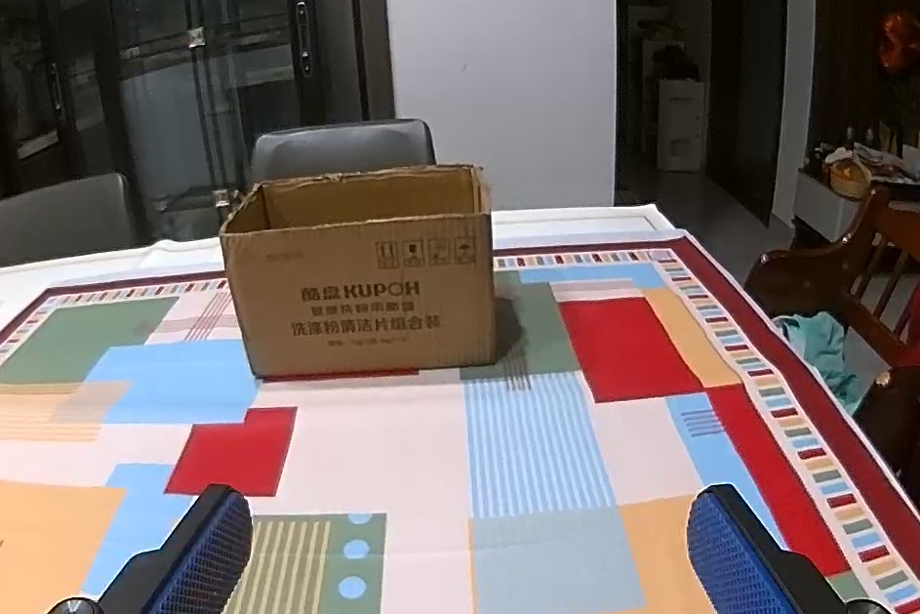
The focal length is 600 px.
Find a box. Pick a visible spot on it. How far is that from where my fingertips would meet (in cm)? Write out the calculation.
Where the fingertips would meet: at (474, 482), depth: about 12.9 cm
Box: at (349, 272), depth: about 49.5 cm
Forward = object depth - fingertip depth = 49.5 - 12.9 = 36.6 cm
Right of the fingertips: about -10.1 cm
Down from the fingertips: about -7.3 cm
Total distance = sqrt(forward^2 + right^2 + down^2) = sqrt(36.6^2 + (-10.1)^2 + (-7.3)^2) = 38.7 cm
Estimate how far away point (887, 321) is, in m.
1.895
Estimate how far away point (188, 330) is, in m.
0.646
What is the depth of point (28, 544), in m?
0.353
